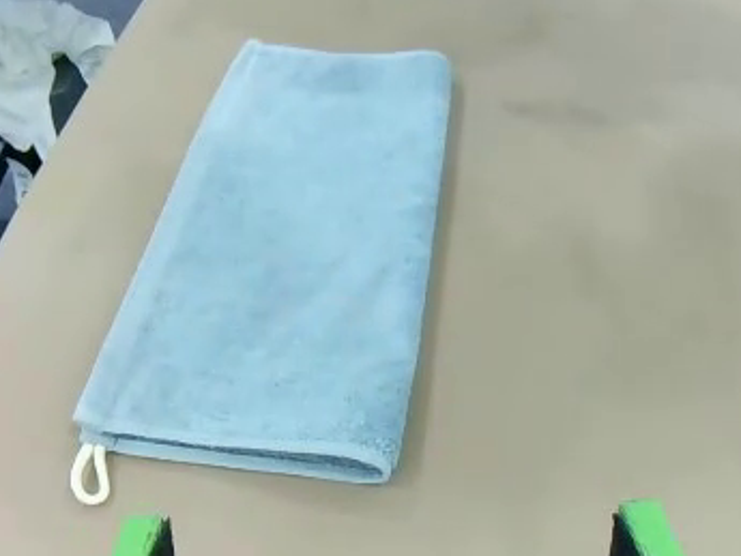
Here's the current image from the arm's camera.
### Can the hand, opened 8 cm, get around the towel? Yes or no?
No.

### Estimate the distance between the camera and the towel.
45.5 cm.

